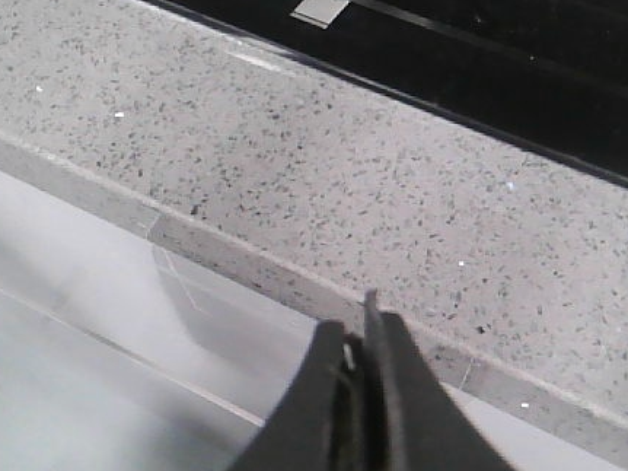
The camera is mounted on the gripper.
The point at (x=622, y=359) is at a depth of 24.0 centimeters.
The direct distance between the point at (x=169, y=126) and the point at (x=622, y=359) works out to 19.0 centimeters.
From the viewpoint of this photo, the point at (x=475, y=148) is 28.2 centimeters away.
